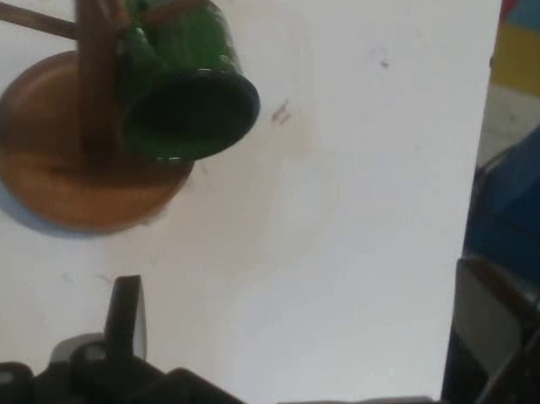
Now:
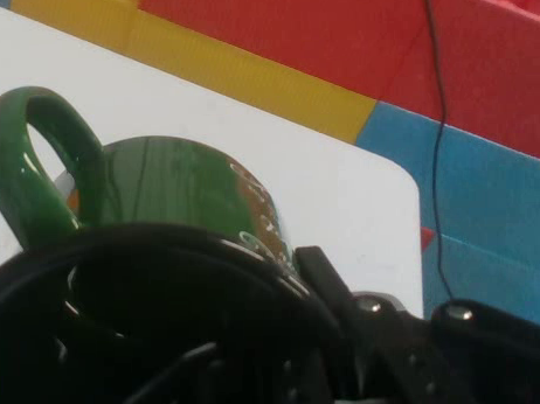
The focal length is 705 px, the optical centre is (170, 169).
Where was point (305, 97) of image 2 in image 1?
out of view
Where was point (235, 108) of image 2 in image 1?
out of view
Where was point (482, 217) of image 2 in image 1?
out of view
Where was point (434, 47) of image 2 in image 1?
out of view
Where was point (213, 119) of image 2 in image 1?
out of view
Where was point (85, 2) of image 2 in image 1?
out of view
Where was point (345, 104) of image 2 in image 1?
out of view
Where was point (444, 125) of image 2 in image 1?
out of view
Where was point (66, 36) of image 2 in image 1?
out of view
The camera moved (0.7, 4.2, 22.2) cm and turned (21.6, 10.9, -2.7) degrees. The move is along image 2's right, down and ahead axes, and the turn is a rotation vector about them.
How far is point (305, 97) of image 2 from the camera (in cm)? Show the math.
In image 1: out of view, so can't triangulate
Depth by eye ≈ 81.1 cm
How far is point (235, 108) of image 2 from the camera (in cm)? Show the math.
In image 1: out of view, so can't triangulate
Depth by eye ≈ 53.6 cm
